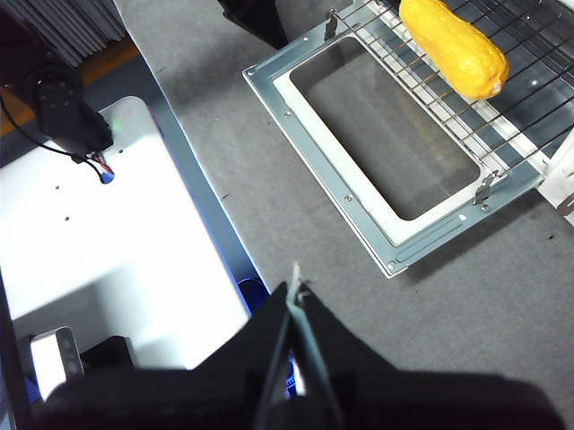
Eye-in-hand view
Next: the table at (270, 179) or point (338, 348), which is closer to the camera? Point (338, 348).
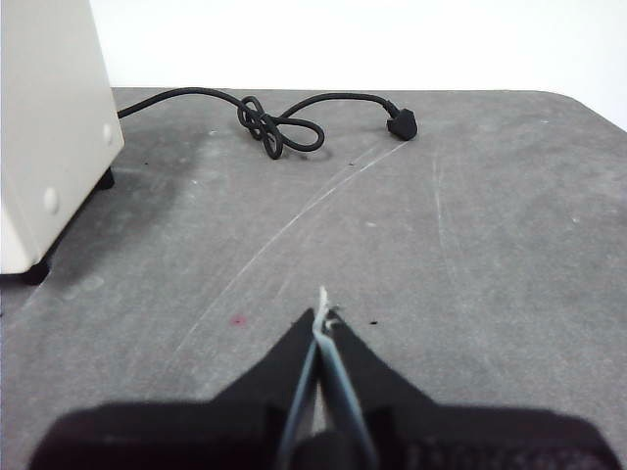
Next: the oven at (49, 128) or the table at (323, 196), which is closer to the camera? The oven.
